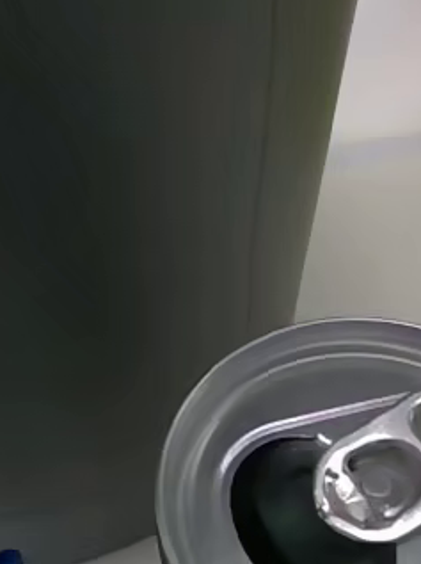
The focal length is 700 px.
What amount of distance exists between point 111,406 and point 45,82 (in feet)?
0.226

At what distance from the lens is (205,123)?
0.371ft

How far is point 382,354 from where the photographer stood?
95mm

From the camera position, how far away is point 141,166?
110mm

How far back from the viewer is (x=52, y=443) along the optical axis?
0.144m

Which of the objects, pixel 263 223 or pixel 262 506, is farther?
pixel 263 223

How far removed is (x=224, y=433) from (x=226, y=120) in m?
0.054

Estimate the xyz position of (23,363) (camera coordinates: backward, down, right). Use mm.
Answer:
(-126, 15, -32)

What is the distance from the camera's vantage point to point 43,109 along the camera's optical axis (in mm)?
97

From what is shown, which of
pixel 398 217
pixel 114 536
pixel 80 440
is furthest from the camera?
pixel 398 217

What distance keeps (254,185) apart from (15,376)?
55 millimetres

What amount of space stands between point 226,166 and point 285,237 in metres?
0.034

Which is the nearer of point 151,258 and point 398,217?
point 151,258

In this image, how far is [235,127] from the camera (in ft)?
0.388

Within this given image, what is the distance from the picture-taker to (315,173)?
0.513 feet

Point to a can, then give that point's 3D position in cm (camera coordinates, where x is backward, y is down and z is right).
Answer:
(379,543), at (-7.4, 2.9, 1.9)

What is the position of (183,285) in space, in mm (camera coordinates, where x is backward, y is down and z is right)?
(-132, 1, -5)

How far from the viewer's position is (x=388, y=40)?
42.0 cm
